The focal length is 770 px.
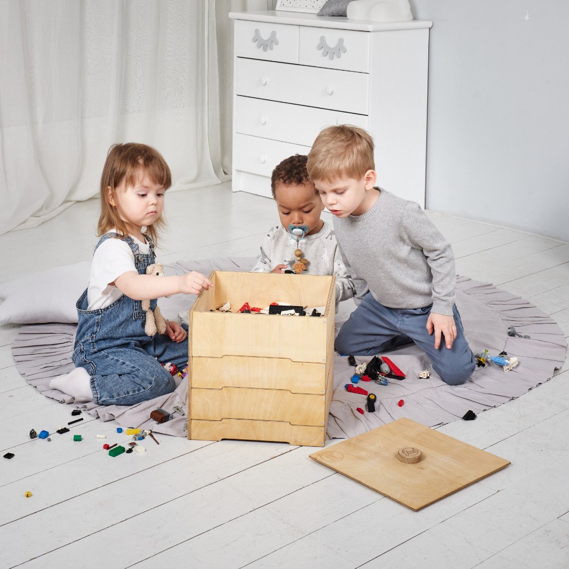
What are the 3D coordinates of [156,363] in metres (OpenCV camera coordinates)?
(-0.32, 0.20, 1.91)

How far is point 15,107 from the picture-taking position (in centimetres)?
333

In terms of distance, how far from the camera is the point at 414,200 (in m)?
3.63

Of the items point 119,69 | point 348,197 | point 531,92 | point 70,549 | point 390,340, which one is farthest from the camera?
point 119,69

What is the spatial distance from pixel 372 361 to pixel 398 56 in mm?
1771

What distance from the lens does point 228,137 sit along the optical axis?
427 cm

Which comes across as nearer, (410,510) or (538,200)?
(410,510)

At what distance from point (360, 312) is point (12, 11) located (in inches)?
82.7

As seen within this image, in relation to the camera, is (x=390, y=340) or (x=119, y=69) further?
(x=119, y=69)

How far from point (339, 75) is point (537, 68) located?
2.69 ft

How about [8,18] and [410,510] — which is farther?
[8,18]

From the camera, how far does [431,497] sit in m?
1.46

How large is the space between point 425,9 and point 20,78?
5.89 feet

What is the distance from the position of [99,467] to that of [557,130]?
2.30 m

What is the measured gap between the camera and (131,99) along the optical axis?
3.79 metres

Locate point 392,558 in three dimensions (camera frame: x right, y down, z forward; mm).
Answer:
(183, 466, 1310)

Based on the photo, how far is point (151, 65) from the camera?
3.80m

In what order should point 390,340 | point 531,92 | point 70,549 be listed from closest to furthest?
point 70,549, point 390,340, point 531,92

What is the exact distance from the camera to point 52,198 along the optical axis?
357 centimetres

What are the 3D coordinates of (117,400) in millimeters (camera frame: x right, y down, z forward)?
(-396, 274, 1822)

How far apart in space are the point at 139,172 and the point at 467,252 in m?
1.61

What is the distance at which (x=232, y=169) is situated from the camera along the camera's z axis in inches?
159

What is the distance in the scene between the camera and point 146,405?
182 cm
